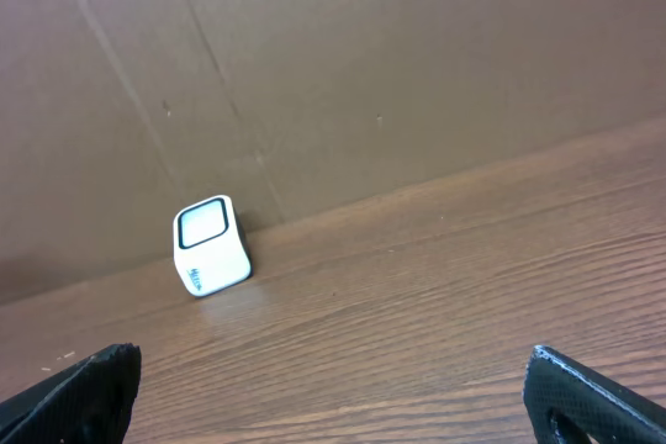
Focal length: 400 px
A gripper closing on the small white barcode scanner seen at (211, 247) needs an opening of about 9.3 centimeters.
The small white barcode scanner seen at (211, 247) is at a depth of 52.0 centimeters.
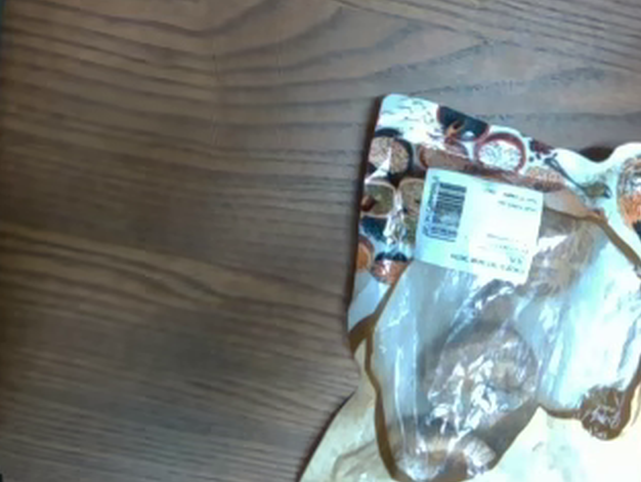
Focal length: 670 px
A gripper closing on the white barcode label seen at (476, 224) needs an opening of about 4.9 centimeters.
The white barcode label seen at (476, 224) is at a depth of 27.4 centimeters.
